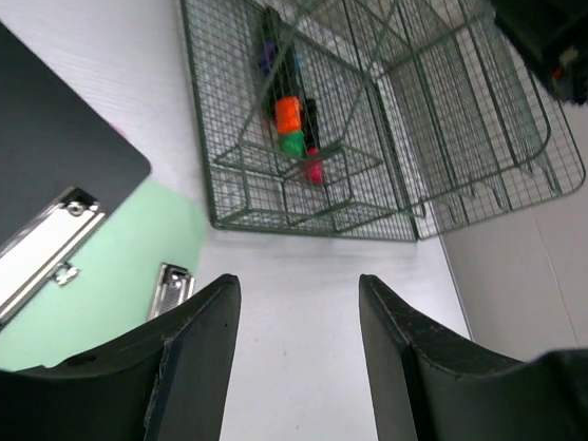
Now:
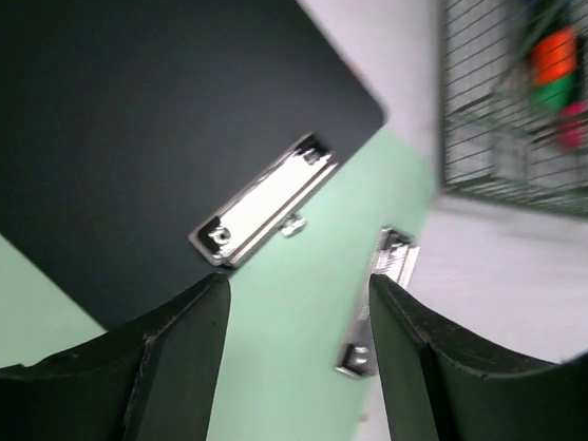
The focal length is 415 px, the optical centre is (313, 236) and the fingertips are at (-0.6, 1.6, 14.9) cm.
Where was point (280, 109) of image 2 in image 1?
[38, 166]
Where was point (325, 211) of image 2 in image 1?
[99, 257]
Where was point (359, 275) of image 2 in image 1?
[144, 309]
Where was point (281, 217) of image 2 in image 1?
[51, 267]
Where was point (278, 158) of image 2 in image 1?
[39, 213]
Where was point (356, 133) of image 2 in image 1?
[122, 184]
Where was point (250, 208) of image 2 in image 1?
[14, 263]
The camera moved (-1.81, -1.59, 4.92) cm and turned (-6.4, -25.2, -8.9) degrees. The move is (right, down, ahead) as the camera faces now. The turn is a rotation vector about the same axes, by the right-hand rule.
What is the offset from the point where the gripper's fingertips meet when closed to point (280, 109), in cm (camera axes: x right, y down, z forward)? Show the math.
Match in image 1: (38, 166)
Lens distortion: small, but the parallax is too slight for a reliable depth
Depth by eye ≈ 25.3 cm
Right of the camera = (x − centre x) × depth ÷ focal length = (280 − 313) × 25.3 ÷ 415 = -2.0 cm
Down from the camera = (y − centre y) × depth ÷ focal length = (109 − 236) × 25.3 ÷ 415 = -7.7 cm
Offset = (right, down, depth) − fingertips = (-2.0, -7.7, 25.3) − (-0.6, 1.6, 14.9) = (-1.4, -9.3, 10.4) cm
Is that point where the fingertips would close? no
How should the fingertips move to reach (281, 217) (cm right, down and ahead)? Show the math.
Match in image 1: (51, 267)
Lens distortion: small
With the camera's turn undone = (51, 267) rotated by (6.4, 25.2, 8.9) degrees = (263, 197)
Parallax in y = 197 − 217 = -20 px
Pixels from centre = 197 − 236 = -39 px
Depth = (focal length × move down − pixels from centre × move ahead) ÷ parallax = (415 × (-1.59) − (-39) × 4.92) ÷ (-20) = (-659.85 − (-191.88)) ÷ (-20) = -467.97 ÷ (-20) = 23.4 cm
Right of the camera = (x − centre x) × depth ÷ focal length = (281 − 313) × 23.4 ÷ 415 = -1.8 cm
Down from the camera = (y − centre y) × depth ÷ focal length = (217 − 236) × 23.4 ÷ 415 = -1.1 cm
Offset = (right, down, depth) − fingertips = (-1.8, -1.1, 23.4) − (-0.6, 1.6, 14.9) = (-1.2, -2.7, 8.5) cm
Is that point where the fingertips would close? no
